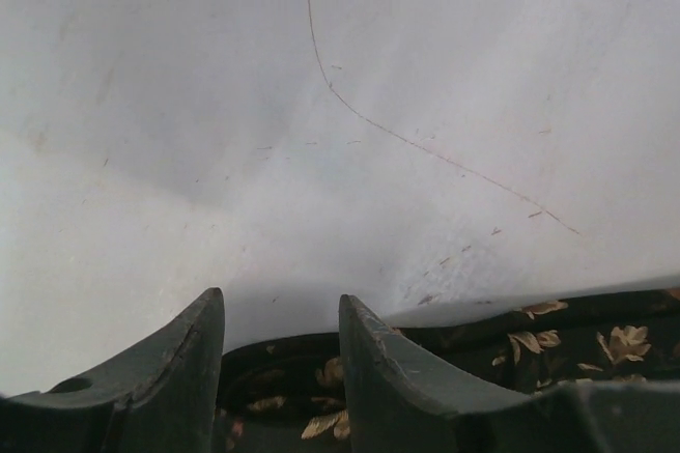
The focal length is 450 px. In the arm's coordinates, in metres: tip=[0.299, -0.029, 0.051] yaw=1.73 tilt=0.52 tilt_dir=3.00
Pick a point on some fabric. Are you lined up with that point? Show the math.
Fabric: at (628, 336)
Where the gripper would land: (262, 253)
Gap right in the image ≈ 0.186 m
Gap up in the image ≈ -0.054 m
Image right, in the arm's axes = (cos(yaw), sin(yaw)) = (cos(1.73), sin(1.73)) = (-0.159, 0.987)
Image up, in the arm's axes = (-sin(yaw), cos(yaw)) = (-0.987, -0.159)
Move = gap right × image right + gap up × image up = 0.186 × (-0.159, 0.987) + (-0.054) × (-0.987, -0.159) = (0.024, 0.192) m
New position = tip + move = (0.299, -0.029) + (0.024, 0.192) = (0.323, 0.163) m
Length of the move = √(0.024² + 0.192²) = 0.193 m
Lined up (within 0.02 m)? 0.193 ≥ 0.02, so no
